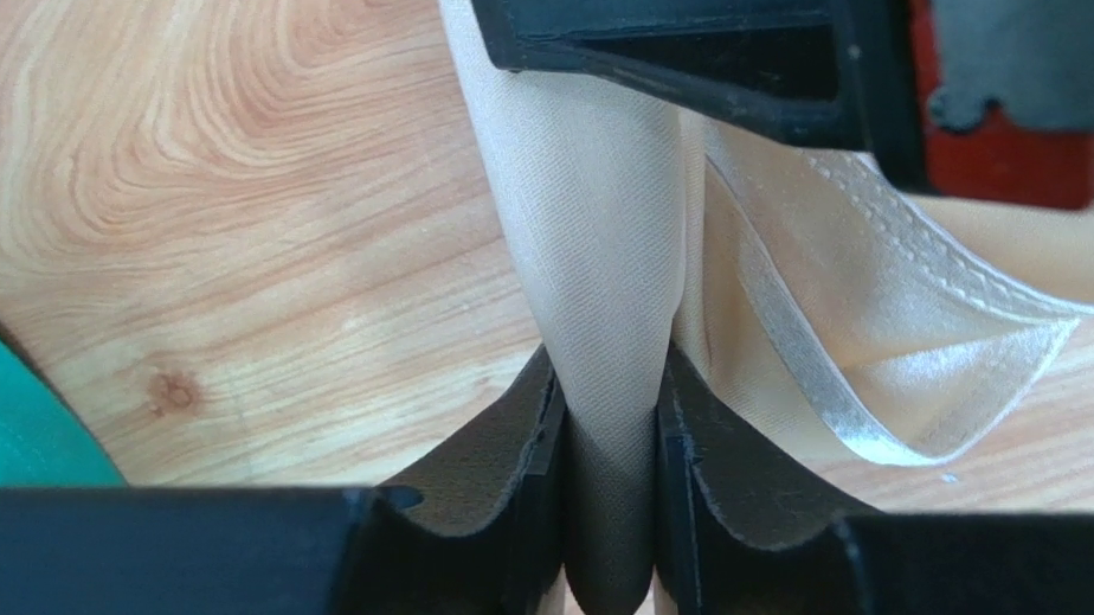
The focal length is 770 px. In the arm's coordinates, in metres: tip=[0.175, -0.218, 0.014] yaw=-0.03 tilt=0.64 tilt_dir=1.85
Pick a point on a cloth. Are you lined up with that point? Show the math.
Cloth: pixel (873, 311)
Going straight down, the gripper lands at: (623, 341)
Offset right in the picture ~ 0.047 m
Offset up in the picture ~ 0.010 m
Picture right, in the arm's axes = (cos(yaw), sin(yaw)) = (cos(-0.03), sin(-0.03)) = (1.000, -0.030)
Picture up, in the arm's axes = (-sin(yaw), cos(yaw)) = (0.030, 1.000)
Move = offset right * picture right + offset up * picture up = 0.047 * (1.000, -0.030) + 0.010 * (0.030, 1.000) = (0.047, 0.009) m
New position = tip + move = (0.175, -0.218) + (0.047, 0.009) = (0.222, -0.209) m
Distance to move = sqrt(0.047**2 + 0.009**2) = 0.048 m
Lined up (within 0.02 m)? 0.048 >= 0.02, so no
